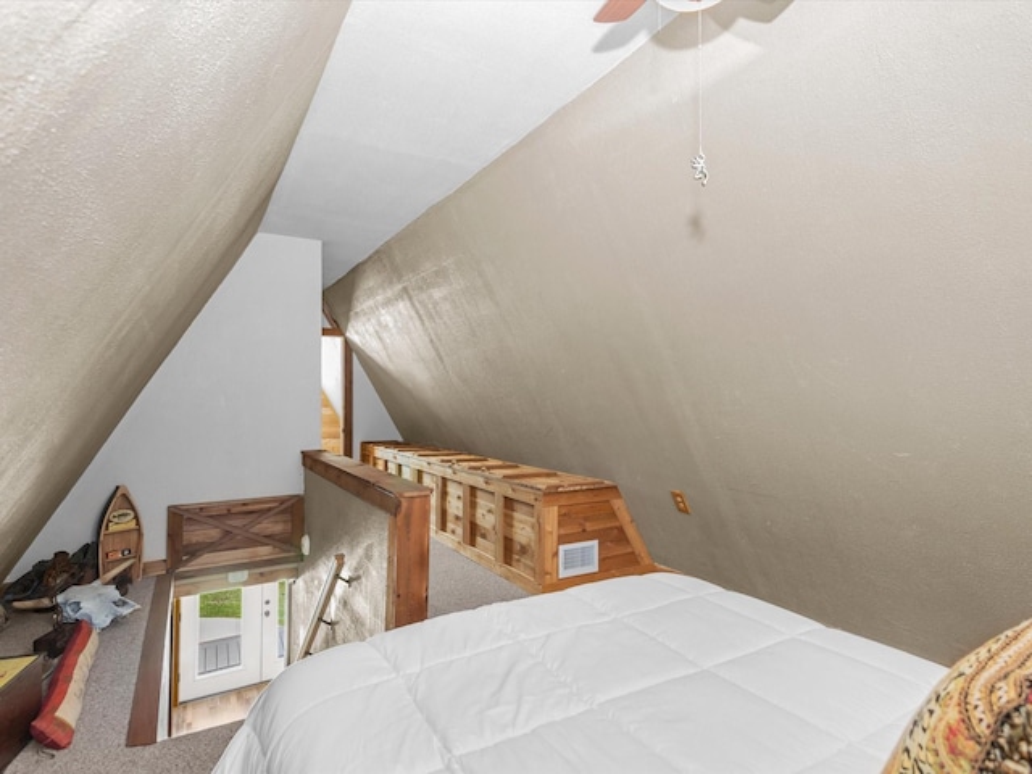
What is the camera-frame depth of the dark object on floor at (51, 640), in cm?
267.2
